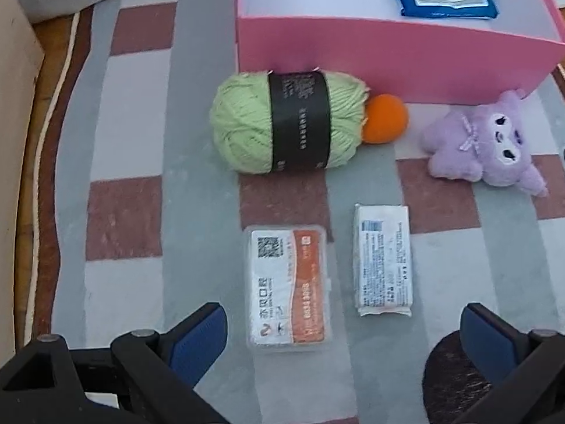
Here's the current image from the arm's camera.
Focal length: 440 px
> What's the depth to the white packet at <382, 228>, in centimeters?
32.9 centimeters
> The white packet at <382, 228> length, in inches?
3.2 inches
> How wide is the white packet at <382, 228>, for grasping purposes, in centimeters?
4.3 centimeters
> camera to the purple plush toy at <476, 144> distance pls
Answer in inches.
14.1 inches
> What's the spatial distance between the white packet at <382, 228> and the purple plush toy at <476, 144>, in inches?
4.5 inches
